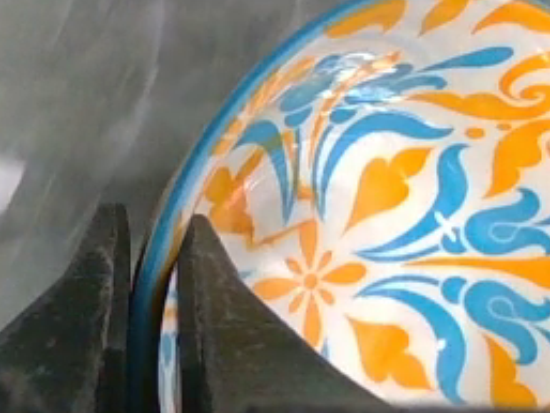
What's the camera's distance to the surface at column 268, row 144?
161 mm
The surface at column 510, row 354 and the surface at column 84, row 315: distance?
111 mm
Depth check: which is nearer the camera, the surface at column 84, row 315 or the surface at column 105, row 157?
The surface at column 84, row 315
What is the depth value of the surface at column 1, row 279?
164 mm
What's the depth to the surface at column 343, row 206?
178 mm
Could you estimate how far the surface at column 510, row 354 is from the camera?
183 mm
